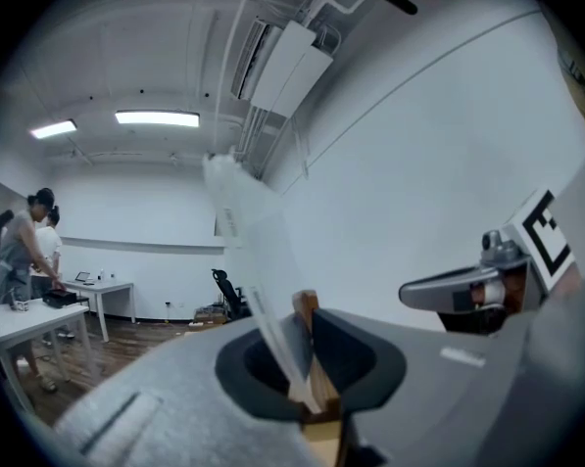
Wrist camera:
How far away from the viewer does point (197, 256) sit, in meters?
2.41
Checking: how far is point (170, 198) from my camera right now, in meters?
2.26
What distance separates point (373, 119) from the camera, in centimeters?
75
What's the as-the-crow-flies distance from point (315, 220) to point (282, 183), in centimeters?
100
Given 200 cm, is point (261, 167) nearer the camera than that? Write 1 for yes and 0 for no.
0
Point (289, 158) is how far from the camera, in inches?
75
